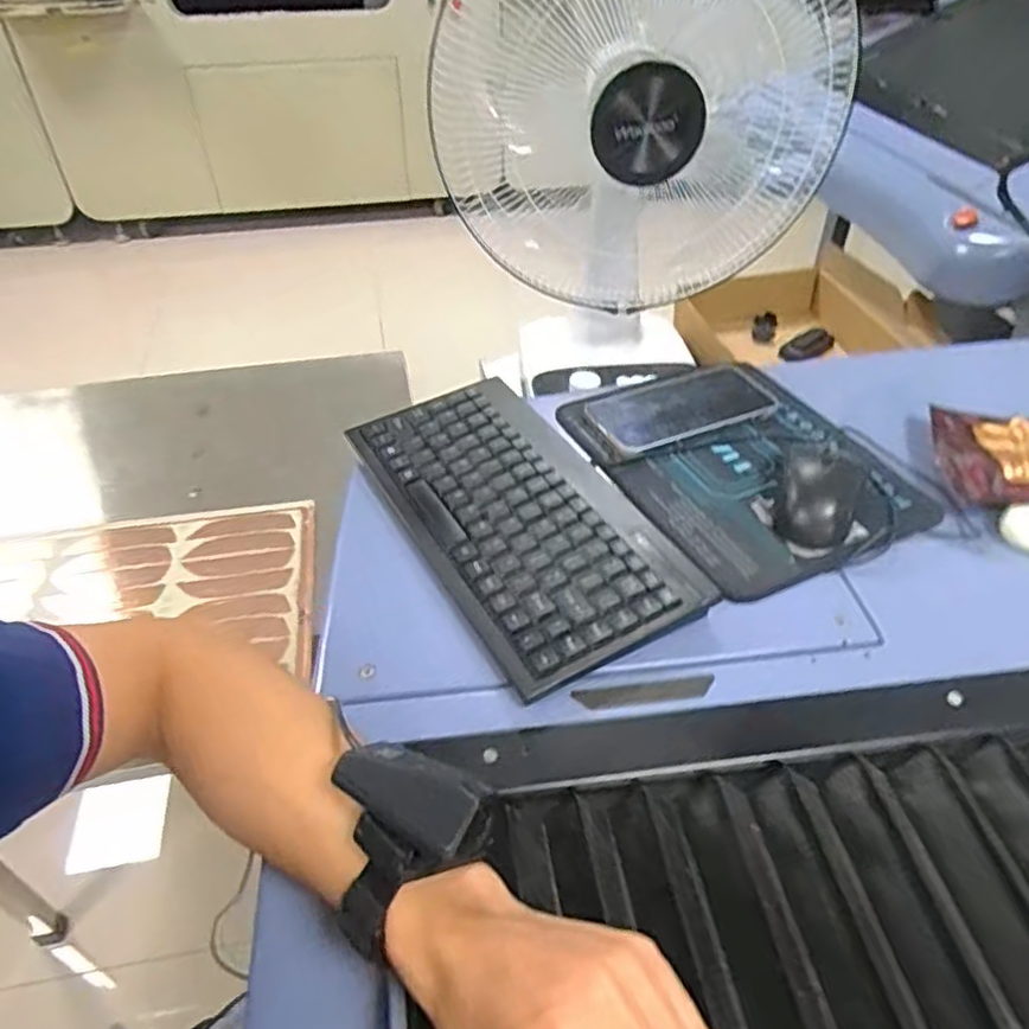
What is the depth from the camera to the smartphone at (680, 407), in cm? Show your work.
Opposite edges: (599, 434), (758, 383)
True size parallel to the image plane ≈ 14.6 cm
Apparent size = √((758 − 599)² + (434 − 383)²) = 167 px
Focal length ≈ 750 px
Distance from the camera = focal length × true size ÷ apparent size = 750 × 14.6 ÷ 167 = 65.6 cm
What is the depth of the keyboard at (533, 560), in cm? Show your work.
Opposite edges: (447, 393), (626, 653)
True size parallel to the image plane ≈ 23.0 cm
Apparent size = √((626 − 447)² + (653 − 393)²) = 316 px
Distance from the camera = focal length × true size ÷ apparent size = 750 × 23.0 ÷ 316 = 54.6 cm
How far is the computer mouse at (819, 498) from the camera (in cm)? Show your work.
Opposite edges: (829, 445), (808, 551)
True size parallel to the image plane ≈ 8.0 cm
Apparent size = √((829 − 808)² + (551 − 445)²) = 108 px
Distance from the camera = focal length × true size ÷ apparent size = 750 × 8.0 ÷ 108 = 55.6 cm
